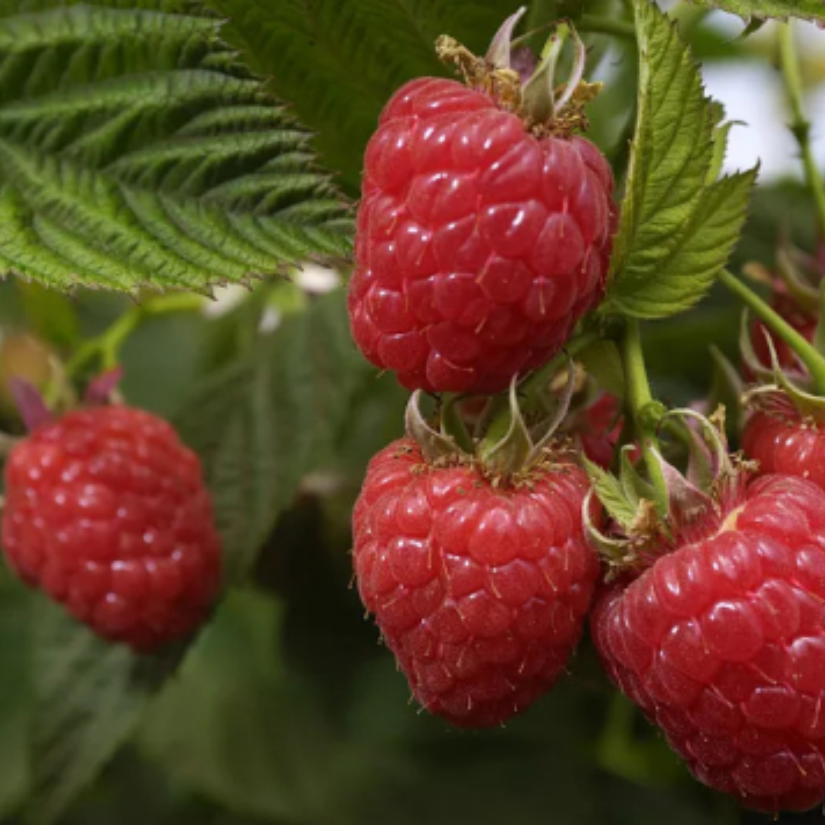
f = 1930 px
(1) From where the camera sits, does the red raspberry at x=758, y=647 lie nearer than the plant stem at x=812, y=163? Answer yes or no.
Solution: yes
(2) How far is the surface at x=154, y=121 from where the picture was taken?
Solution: The surface at x=154, y=121 sits about 16.7 cm away.
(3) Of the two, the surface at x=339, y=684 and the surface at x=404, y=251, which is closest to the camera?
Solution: The surface at x=404, y=251, by the look of it.
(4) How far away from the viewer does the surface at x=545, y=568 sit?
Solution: I'd estimate 14.9 cm.
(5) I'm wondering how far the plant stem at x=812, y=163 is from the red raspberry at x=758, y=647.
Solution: They're about 5.1 cm apart.
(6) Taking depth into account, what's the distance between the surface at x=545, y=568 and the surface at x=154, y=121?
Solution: I get 5.3 cm.
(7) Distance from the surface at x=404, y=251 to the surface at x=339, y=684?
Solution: roughly 11.7 cm
